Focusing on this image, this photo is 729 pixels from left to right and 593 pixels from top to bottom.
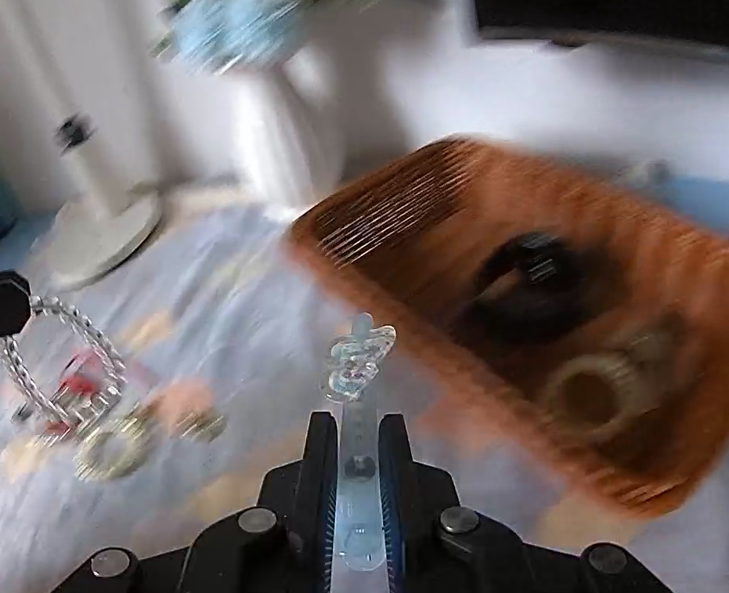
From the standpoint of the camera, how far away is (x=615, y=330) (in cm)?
27.5

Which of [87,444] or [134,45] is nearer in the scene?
[87,444]

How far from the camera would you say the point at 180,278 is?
0.421 meters

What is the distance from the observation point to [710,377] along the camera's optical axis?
21.5 cm

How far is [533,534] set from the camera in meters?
0.207

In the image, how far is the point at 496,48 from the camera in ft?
1.262

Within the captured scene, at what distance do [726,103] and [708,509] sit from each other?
37.8 cm

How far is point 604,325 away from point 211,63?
0.338 metres

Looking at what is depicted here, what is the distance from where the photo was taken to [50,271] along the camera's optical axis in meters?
0.466

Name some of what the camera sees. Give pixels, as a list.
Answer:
- pale blue clear hair clip [358,378]

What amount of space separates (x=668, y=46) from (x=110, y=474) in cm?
48.0

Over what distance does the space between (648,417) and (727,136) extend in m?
0.343

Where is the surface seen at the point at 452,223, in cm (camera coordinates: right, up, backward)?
(7.2, 5.9, -38.4)

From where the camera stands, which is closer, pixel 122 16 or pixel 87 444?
pixel 87 444

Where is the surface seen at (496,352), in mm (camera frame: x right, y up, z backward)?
(77, -33, -273)

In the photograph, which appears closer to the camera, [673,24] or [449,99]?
[673,24]

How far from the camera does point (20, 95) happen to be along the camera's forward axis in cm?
51.8

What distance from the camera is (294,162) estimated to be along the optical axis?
15.81 inches
